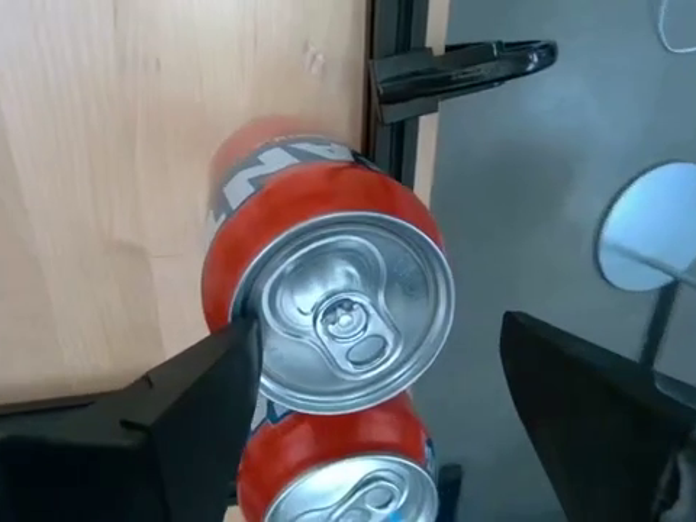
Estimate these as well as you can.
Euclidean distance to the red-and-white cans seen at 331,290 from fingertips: 2 centimeters
